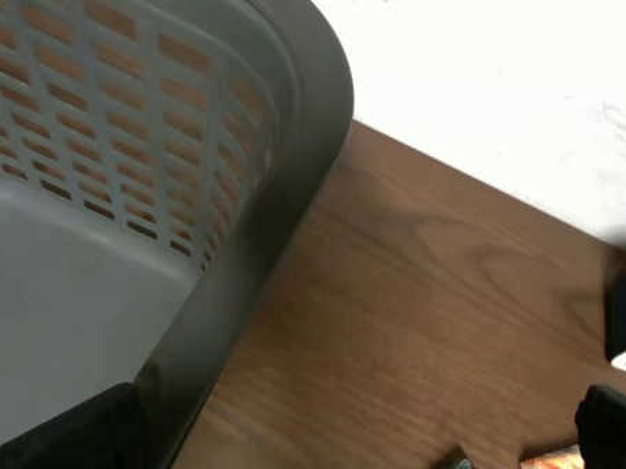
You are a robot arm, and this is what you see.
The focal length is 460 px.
how much do we translate the arm in the plane perpendicular to the gripper's axis to target the grey basket at (108, 113)
(1) right: 5.4 inches, then up: 1.2 inches
(2) left: 5.4 inches, then down: 1.2 inches
(3) left: 5.4 inches, then up: 1.2 inches
(4) right: 5.4 inches, then down: 1.2 inches
Answer: (3) left: 5.4 inches, then up: 1.2 inches
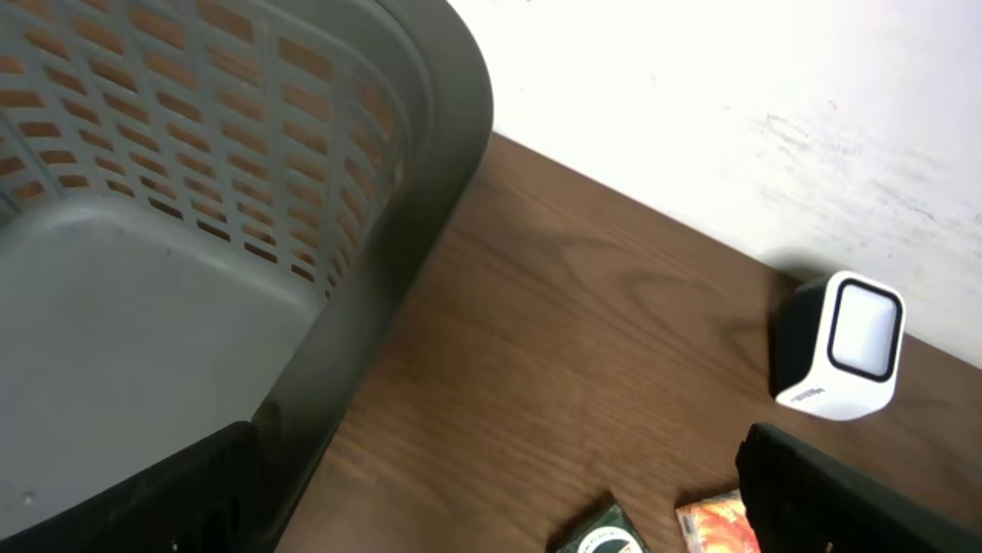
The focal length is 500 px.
how much do we translate the arm in the plane perpendicular to the gripper's axis to target the grey basket at (243, 139)
(1) left: 5.1 inches, then down: 0.9 inches
(2) right: 5.1 inches, then down: 0.9 inches
(3) right: 5.1 inches, then up: 0.9 inches
(4) left: 5.1 inches, then up: 0.9 inches
Answer: (4) left: 5.1 inches, then up: 0.9 inches
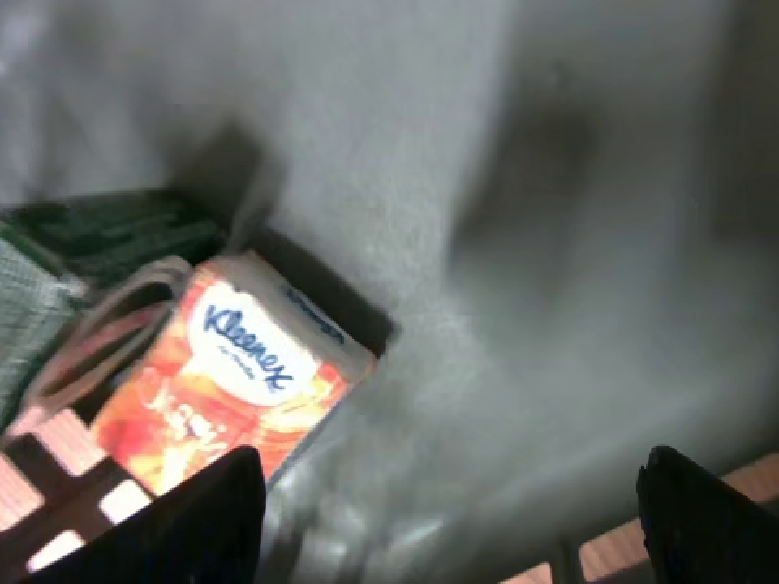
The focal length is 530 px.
how much do we translate the arm in the plane perpendicular to the gripper's axis to target the green packet at (47, 252)
(1) right: 3.1 inches, then up: 1.3 inches
(2) left: 3.1 inches, then up: 1.3 inches
(3) right: 3.1 inches, then down: 1.3 inches
(4) left: 3.1 inches, then down: 1.3 inches
Answer: (2) left: 3.1 inches, then up: 1.3 inches
